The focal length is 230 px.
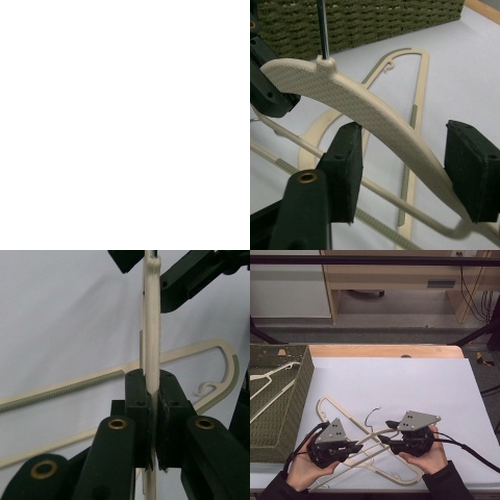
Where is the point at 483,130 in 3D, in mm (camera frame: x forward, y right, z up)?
(265, 130, -7)

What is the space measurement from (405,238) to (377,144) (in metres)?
0.100

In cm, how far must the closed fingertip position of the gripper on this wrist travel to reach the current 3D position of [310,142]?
16.5

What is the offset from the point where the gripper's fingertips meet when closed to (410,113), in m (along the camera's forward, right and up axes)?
(0.172, 0.032, 0.022)

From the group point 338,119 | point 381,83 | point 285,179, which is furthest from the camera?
point 381,83

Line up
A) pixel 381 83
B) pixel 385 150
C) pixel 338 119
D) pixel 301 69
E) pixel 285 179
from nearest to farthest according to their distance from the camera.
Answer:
1. pixel 301 69
2. pixel 285 179
3. pixel 385 150
4. pixel 338 119
5. pixel 381 83

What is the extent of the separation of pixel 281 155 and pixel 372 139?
0.321ft

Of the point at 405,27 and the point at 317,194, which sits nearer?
the point at 317,194

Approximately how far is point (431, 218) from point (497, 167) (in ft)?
0.472

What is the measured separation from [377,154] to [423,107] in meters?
0.092

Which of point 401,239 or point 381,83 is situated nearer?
point 401,239

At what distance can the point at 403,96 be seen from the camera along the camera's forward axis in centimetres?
30.3

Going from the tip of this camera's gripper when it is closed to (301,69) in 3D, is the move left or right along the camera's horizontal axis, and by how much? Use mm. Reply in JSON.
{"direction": "left", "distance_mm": 42}

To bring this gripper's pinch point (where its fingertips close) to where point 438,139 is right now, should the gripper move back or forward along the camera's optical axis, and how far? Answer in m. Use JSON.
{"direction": "forward", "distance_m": 0.146}

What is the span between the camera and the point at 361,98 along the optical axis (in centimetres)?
8.6

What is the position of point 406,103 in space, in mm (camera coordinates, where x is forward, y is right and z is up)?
(294, 42, 28)

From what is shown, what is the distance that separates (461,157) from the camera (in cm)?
8.6

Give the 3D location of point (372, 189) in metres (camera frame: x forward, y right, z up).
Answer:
(0.202, -0.002, -0.058)

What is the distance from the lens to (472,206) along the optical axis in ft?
0.259

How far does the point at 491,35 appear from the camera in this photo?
0.406 meters

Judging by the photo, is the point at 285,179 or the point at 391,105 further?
the point at 391,105

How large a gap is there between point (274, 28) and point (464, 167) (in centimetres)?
30.4

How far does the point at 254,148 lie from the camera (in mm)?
246

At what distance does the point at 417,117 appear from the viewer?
0.273m

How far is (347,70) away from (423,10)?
17.9 cm

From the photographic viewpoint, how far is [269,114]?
0.112 meters

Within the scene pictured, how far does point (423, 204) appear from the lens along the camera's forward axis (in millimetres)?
209
